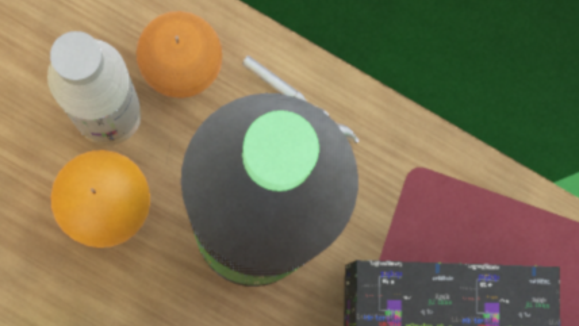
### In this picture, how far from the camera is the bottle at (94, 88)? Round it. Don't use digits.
fifty-three centimetres

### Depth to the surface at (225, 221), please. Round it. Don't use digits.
thirty-nine centimetres

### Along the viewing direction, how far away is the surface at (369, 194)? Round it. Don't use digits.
sixty-five centimetres

